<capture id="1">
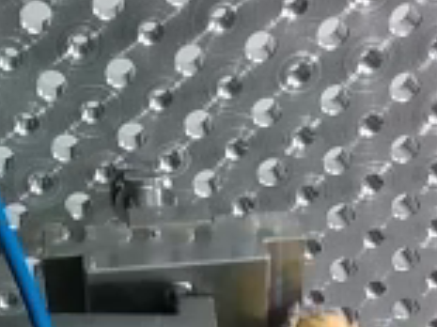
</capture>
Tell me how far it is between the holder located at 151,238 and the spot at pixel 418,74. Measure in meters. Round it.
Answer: 0.14
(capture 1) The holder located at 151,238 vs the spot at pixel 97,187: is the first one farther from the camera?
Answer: No
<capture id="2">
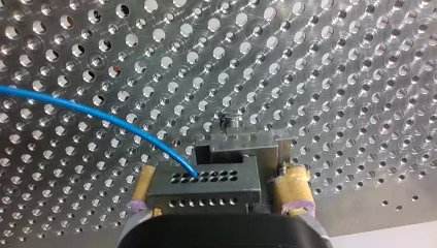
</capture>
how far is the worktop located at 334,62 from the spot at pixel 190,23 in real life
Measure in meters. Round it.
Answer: 0.11
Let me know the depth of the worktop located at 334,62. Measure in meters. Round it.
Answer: 0.24
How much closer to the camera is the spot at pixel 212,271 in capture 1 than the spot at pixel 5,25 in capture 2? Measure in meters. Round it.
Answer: 0.09
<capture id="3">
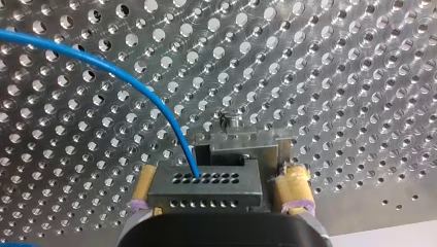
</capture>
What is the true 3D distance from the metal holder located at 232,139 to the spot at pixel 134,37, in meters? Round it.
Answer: 0.13
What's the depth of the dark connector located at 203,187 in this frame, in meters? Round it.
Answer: 0.11
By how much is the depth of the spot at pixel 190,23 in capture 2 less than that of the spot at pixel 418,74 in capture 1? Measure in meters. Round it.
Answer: 0.04
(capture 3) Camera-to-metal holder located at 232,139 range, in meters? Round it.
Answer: 0.13
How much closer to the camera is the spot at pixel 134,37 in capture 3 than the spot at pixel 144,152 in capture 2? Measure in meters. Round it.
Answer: 0.05
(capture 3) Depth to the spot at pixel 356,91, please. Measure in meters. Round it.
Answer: 0.25
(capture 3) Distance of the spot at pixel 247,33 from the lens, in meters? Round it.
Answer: 0.22
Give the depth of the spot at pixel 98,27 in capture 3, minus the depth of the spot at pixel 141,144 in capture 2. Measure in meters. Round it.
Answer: -0.05
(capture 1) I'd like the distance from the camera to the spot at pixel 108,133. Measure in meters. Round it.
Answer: 0.25
